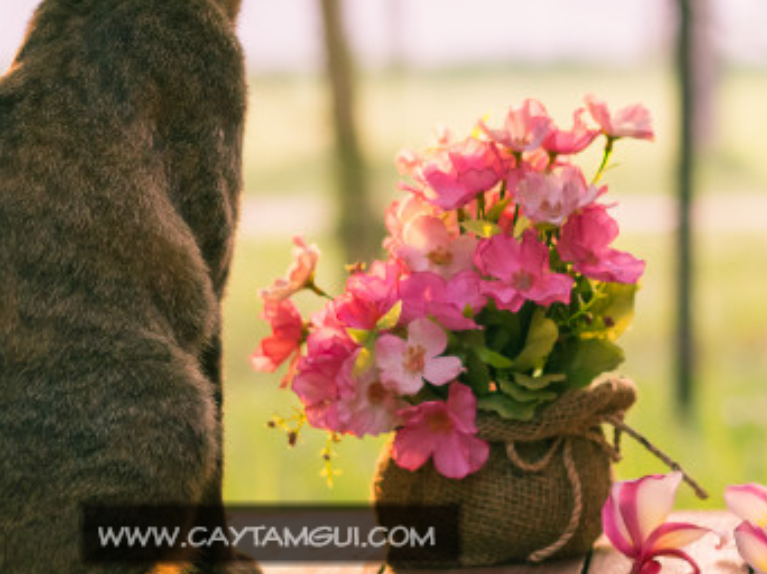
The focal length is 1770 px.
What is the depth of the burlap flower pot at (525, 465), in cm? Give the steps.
Edges: (372, 487), (633, 406)
True size ~ 38.2 cm
Size in pixels = sqrt((633 - 372)**2 + (487 - 406)**2) = 273 px
Distance = focal length * true size / size in pixels = 1770 * 38.2 / 273 = 247.7 cm
